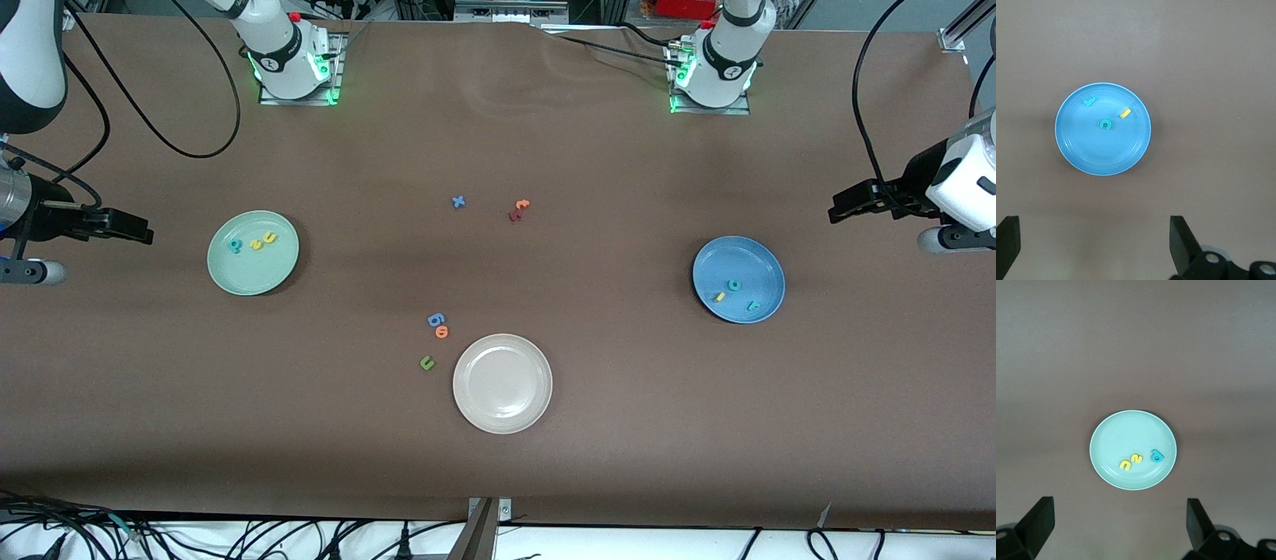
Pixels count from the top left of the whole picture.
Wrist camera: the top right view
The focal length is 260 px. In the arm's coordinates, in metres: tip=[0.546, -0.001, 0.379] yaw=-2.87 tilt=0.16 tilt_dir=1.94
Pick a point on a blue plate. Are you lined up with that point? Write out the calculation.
Blue plate: pixel (1096, 151)
Where the gripper would land: (1103, 109)
Gap right in the picture ≈ -0.017 m
Gap up in the picture ≈ -0.092 m
Picture right, in the arm's axes = (cos(yaw), sin(yaw)) = (cos(-2.87), sin(-2.87)) = (-0.963, -0.268)
Picture up, in the arm's axes = (-sin(yaw), cos(yaw)) = (0.268, -0.963)
Move = gap right × picture right + gap up × picture up = -0.017 × (-0.963, -0.268) + (-0.092) × (0.268, -0.963) = (-0.008, 0.093) m
New position = tip + move = (0.546, -0.001) + (-0.008, 0.093) = (0.538, 0.092) m
Length of the move = √((-0.008)² + 0.093²) = 0.093 m
Lined up (within 0.02 m)? 0.093 ≥ 0.02, so no
